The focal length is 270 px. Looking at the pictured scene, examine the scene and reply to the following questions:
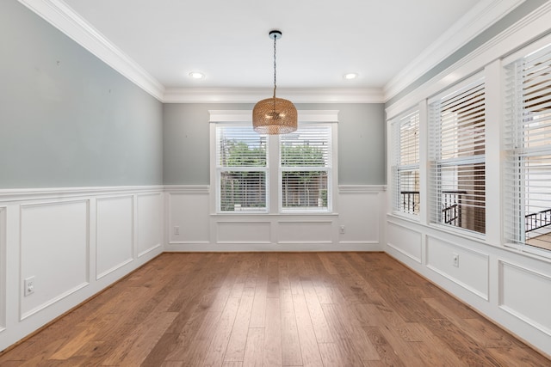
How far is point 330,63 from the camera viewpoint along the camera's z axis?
3.41 metres

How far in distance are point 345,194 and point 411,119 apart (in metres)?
1.46

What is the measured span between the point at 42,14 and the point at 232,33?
4.94 ft

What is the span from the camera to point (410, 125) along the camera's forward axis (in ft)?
12.4

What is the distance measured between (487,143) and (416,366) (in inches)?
71.6

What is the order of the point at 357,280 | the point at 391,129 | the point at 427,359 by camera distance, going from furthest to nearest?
the point at 391,129 → the point at 357,280 → the point at 427,359

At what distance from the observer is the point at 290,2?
7.44 feet

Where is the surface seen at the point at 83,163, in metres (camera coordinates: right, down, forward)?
(-1.83, -0.19, 2.61)

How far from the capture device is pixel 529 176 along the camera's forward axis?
2074mm

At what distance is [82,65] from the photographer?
2.59m

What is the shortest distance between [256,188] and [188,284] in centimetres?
188

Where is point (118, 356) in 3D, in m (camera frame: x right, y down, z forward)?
(-1.02, 1.13, 1.79)

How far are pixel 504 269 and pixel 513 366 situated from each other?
0.73 m

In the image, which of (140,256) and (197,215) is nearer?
(140,256)

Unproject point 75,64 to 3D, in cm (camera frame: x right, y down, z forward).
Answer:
(-182, -109, 250)

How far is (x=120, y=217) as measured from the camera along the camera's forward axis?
3207mm

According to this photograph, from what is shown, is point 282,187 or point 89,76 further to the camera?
point 282,187

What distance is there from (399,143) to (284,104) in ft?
7.24

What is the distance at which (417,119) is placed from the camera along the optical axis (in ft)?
11.7

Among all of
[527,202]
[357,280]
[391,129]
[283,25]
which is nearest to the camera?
[527,202]

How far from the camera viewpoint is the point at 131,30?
269 centimetres

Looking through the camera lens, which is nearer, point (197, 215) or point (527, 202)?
point (527, 202)

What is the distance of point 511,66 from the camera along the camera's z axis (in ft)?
7.00
